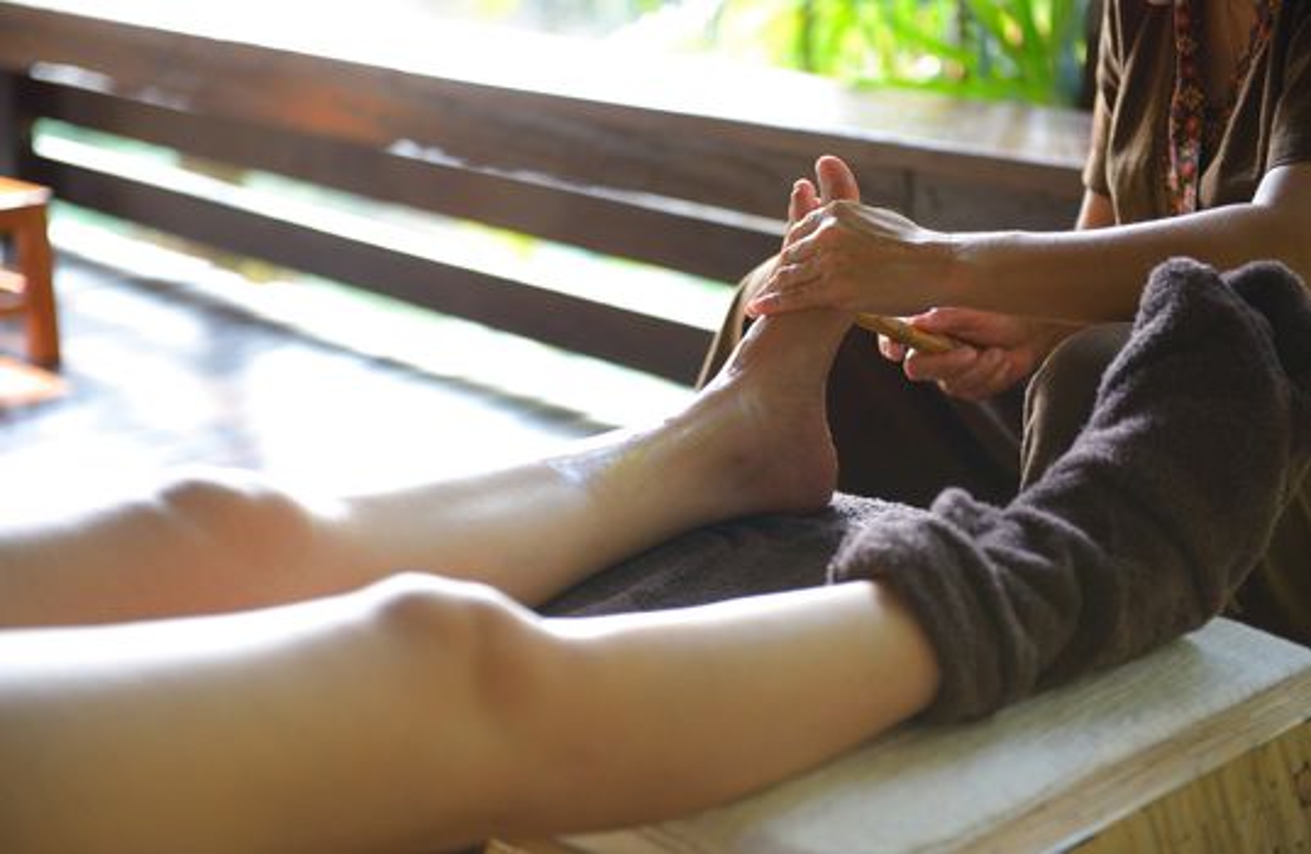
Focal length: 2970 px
1. Quick one: how much further out is pixel column 1090, row 274 than pixel column 1102, row 579? Tell me briefly.
About 1.2 feet further away.
2. At what distance from the camera does pixel column 416, row 494 appear? Tell me briefly.
Close to 7.6 feet.
3. How far into the scene is the brown towel near column 1116, row 501, counting from the camera? Answer in a sentence.
It's about 7.2 feet away.
4. How far from pixel column 1090, row 274 is the brown towel near column 1116, row 501? Answer in a sentence.
I'd say 1.2 feet.
5. distance from camera to pixel column 1170, row 62? Tell me briefly.
Maybe 9.0 feet.
